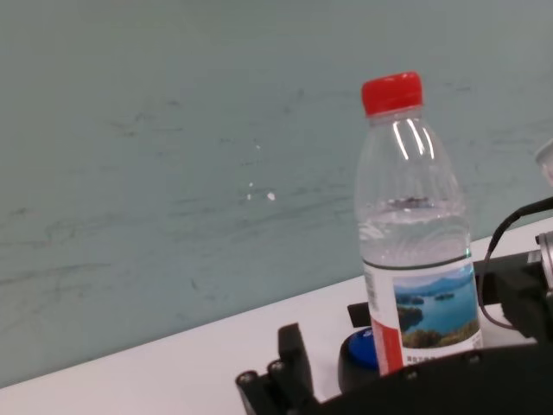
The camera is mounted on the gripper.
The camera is 233 millimeters above the table.
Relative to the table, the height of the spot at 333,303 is 0 millimeters.
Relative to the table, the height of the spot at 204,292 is 33 millimeters.
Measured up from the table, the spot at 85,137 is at 218 millimeters.
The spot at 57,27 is 320 millimeters above the table.
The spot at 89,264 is 95 millimeters above the table.
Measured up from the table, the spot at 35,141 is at 222 millimeters.
